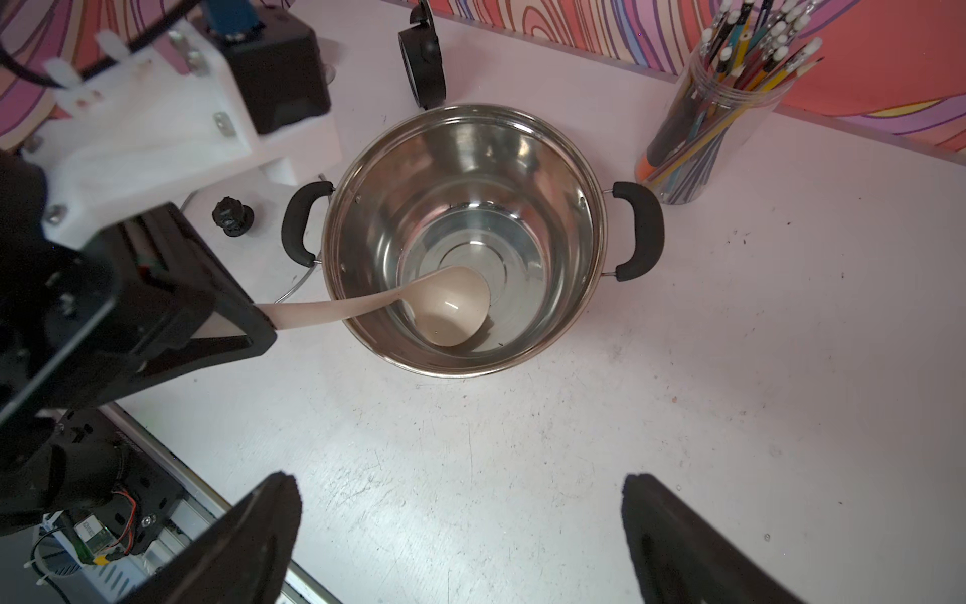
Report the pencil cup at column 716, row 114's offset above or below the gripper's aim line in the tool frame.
The TCP, moving up or down in the gripper's frame to center on the pencil cup at column 716, row 114, needs to go 0.093 metres up.
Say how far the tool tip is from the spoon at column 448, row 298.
The spoon at column 448, row 298 sits 0.283 metres from the gripper's fingertips.
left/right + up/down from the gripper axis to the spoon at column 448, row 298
To line the gripper up with the spoon at column 448, row 298 in its own frame, it should move 0.023 metres left and 0.076 metres down.
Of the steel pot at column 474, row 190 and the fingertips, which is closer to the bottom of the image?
The fingertips are nearer the bottom of the image than the steel pot at column 474, row 190.
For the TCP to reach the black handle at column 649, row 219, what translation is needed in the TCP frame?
Expressed in the hand's own frame, the displacement to the black handle at column 649, row 219 is 0.152 metres right, 0.019 metres up and 0.223 metres forward.
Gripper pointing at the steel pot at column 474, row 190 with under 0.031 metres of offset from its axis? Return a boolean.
true
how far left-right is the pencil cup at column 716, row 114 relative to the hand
The lateral shift required before the jaws line up with the pencil cup at column 716, row 114 is 0.225 metres right.
